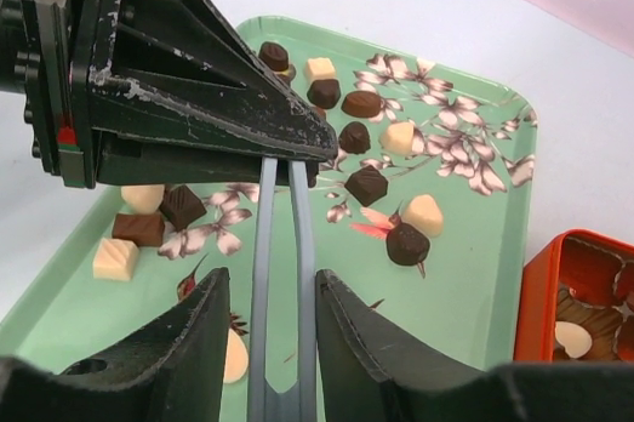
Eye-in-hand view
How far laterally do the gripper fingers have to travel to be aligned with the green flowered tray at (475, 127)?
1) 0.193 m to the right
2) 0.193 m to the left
1) 0.193 m to the right

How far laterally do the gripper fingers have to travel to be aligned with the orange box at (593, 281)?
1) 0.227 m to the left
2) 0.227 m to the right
2) 0.227 m to the right

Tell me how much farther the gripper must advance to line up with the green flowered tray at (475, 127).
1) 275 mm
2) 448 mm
1) 275 mm

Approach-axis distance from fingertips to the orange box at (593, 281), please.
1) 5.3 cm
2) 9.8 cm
2) 9.8 cm

